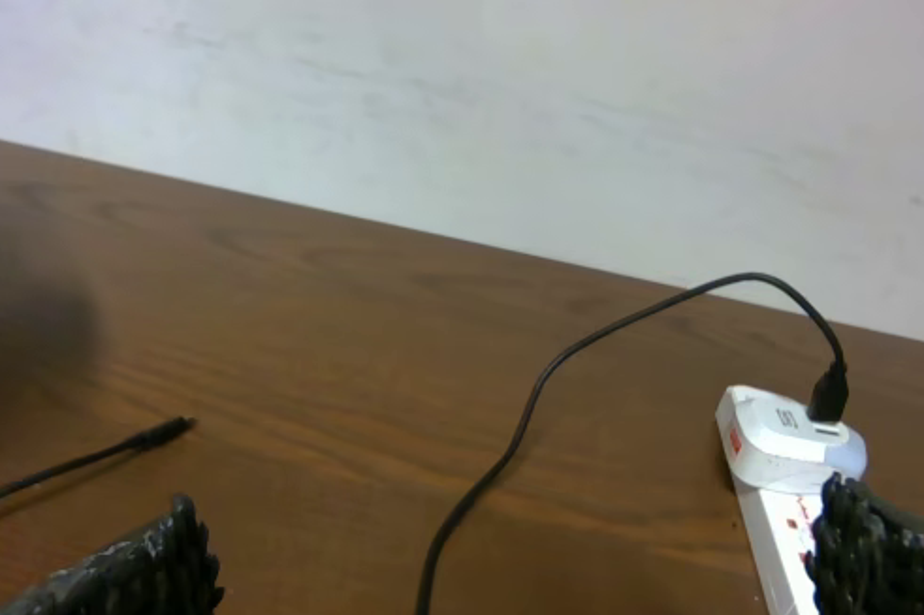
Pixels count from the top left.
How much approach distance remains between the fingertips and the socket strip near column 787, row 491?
19.6cm along the approach axis.
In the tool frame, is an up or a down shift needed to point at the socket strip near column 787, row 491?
It's down in the gripper's frame.
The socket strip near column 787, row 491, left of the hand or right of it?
Easy: right.
